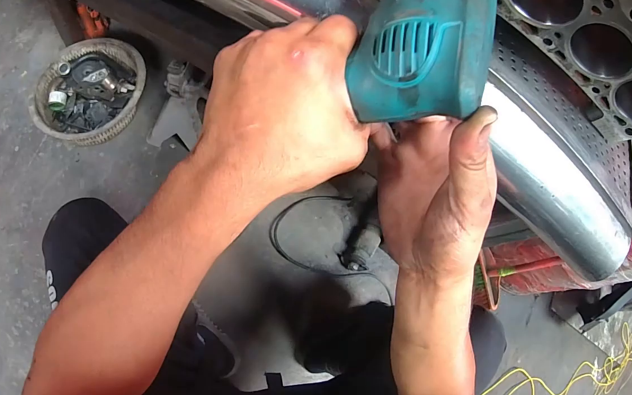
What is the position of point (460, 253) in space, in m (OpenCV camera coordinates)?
(0.086, 0.034, 0.191)

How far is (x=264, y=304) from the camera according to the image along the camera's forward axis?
0.757 meters

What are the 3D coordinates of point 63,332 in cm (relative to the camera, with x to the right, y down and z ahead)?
(-15.0, 8.8, 15.9)

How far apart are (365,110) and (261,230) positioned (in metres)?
0.660

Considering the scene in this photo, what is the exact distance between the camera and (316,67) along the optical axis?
159 mm

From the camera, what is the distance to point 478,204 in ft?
0.580

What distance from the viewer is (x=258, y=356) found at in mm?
729

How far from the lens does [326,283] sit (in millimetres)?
832

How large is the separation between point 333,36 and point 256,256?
2.193ft

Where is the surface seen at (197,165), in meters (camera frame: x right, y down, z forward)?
(-0.064, -0.017, 0.180)

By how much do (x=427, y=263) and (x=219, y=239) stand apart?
0.415 feet

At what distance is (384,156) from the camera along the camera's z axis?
0.244 meters

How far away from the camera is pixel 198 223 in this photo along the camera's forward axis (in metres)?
0.170

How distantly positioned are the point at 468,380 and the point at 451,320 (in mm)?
124

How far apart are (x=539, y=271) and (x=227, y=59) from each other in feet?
2.944

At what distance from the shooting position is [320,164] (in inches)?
7.25

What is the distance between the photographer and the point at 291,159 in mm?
176

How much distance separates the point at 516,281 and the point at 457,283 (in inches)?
33.17
